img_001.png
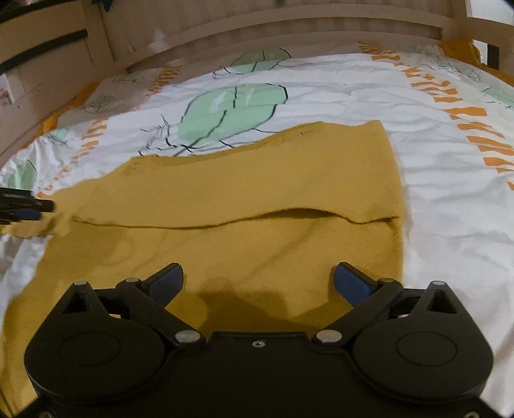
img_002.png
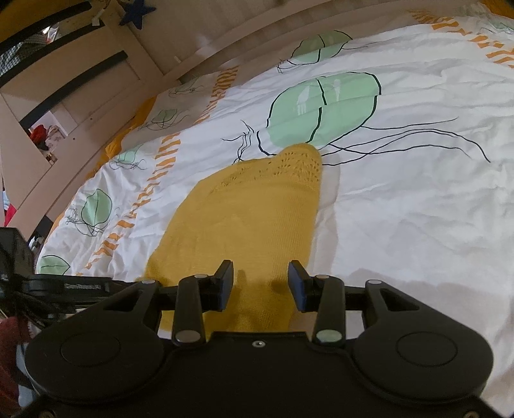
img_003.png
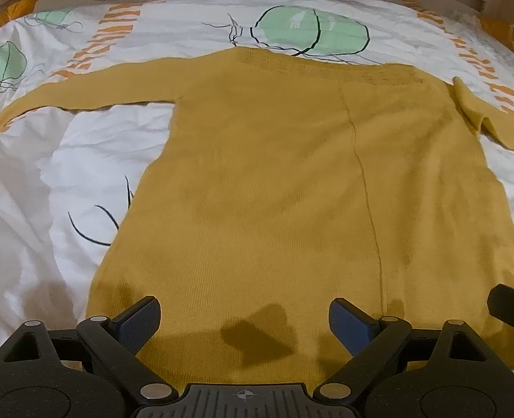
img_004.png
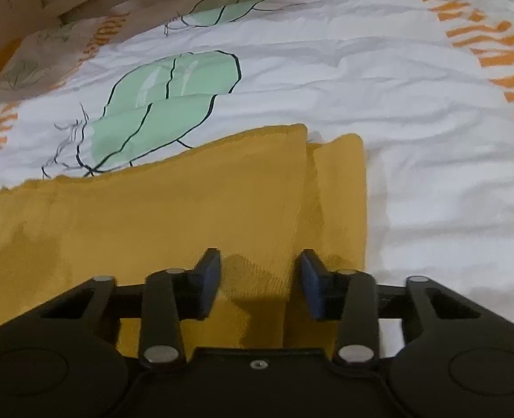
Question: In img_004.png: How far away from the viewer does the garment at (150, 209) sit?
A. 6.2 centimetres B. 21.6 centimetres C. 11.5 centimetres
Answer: B. 21.6 centimetres

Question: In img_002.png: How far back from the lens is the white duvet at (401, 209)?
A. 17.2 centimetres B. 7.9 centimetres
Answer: A. 17.2 centimetres

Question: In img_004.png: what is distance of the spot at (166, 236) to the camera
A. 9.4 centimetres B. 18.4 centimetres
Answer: B. 18.4 centimetres

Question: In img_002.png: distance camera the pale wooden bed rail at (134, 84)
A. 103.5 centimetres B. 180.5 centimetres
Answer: A. 103.5 centimetres

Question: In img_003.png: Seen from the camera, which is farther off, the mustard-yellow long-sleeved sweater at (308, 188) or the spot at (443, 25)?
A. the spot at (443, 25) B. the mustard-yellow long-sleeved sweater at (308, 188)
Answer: A. the spot at (443, 25)

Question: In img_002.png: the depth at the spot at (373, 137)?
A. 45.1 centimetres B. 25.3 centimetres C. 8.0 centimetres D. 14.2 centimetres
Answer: B. 25.3 centimetres

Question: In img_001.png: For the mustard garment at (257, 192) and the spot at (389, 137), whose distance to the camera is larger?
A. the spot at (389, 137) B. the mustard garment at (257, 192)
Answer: A. the spot at (389, 137)

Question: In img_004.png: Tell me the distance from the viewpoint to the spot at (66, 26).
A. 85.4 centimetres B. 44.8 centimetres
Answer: A. 85.4 centimetres

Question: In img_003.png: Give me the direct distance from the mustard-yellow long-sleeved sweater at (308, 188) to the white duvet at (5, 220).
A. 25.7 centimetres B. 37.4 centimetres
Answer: A. 25.7 centimetres

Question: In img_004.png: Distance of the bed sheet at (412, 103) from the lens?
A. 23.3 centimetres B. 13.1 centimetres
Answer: A. 23.3 centimetres

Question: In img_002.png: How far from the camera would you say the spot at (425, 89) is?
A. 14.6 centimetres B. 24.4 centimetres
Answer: B. 24.4 centimetres

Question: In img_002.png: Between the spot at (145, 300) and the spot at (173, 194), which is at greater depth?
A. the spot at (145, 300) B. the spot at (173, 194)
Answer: B. the spot at (173, 194)

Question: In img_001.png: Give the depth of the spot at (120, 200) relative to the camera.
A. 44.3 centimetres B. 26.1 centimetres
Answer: B. 26.1 centimetres

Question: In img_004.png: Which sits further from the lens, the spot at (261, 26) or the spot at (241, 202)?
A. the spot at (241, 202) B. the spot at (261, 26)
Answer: B. the spot at (261, 26)

